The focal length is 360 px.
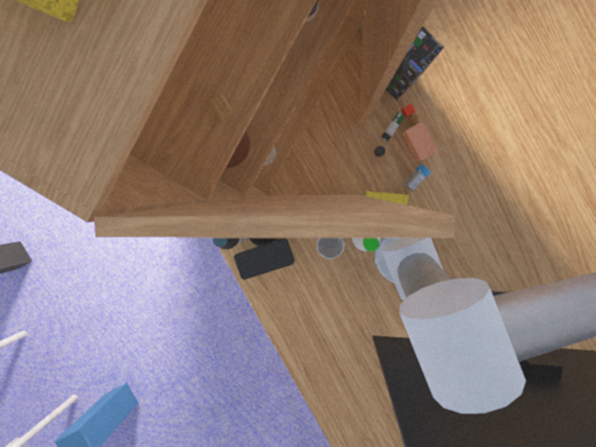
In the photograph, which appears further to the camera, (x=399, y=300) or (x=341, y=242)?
(x=399, y=300)

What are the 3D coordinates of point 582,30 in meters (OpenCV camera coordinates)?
(0.653, -0.444, 0.837)

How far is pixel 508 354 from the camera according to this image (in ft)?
1.30

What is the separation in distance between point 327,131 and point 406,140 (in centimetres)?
19.3

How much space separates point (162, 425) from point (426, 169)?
1628 millimetres

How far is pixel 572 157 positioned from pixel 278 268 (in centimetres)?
75.5

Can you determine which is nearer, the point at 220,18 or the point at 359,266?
the point at 220,18

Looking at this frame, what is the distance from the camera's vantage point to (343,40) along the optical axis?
0.87 m

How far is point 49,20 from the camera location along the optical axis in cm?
23.4

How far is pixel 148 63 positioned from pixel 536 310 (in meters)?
0.48

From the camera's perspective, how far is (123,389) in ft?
5.35

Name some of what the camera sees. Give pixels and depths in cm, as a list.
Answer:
- block (420, 142): 85.0 cm
- battery (416, 177): 86.7 cm
- phone (264, 259): 94.1 cm

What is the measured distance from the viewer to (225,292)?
1594 mm

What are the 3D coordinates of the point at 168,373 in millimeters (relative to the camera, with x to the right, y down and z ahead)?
(-589, 682, 1654)

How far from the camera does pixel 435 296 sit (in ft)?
1.44

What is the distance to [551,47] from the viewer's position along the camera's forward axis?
0.84 meters

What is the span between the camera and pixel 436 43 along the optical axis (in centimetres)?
67.1

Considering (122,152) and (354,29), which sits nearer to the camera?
(122,152)
